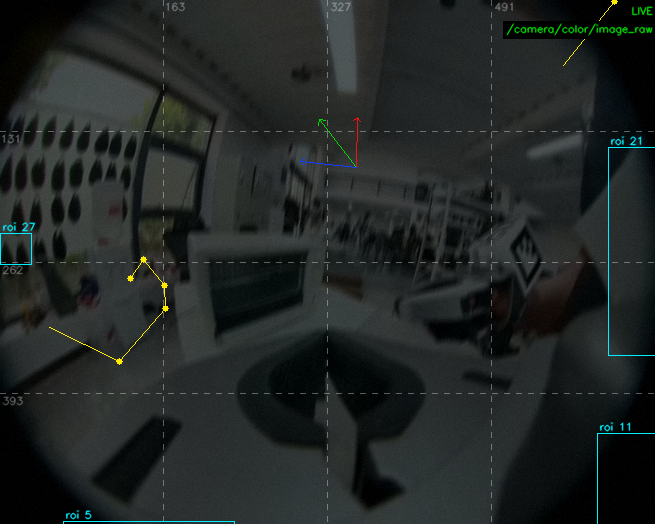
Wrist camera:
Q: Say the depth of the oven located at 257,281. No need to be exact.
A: Roughly 0.6 m.
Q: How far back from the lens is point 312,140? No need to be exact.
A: Roughly 2.5 m.
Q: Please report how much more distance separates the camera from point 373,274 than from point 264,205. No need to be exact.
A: Roughly 0.6 m.
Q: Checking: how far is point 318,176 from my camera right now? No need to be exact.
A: Roughly 4.8 m.
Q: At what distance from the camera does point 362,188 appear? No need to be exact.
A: Roughly 4.7 m.
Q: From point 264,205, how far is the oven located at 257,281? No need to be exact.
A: Roughly 2.1 m.
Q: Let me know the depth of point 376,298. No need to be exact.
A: Roughly 2.4 m.
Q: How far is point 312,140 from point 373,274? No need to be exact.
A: Roughly 2.9 m.
